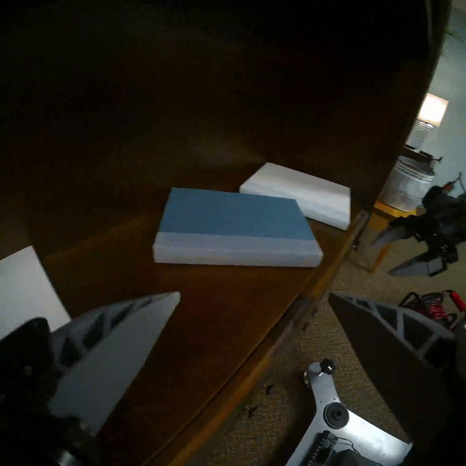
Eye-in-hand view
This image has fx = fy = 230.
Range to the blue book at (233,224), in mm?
357

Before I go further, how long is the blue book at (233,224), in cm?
24

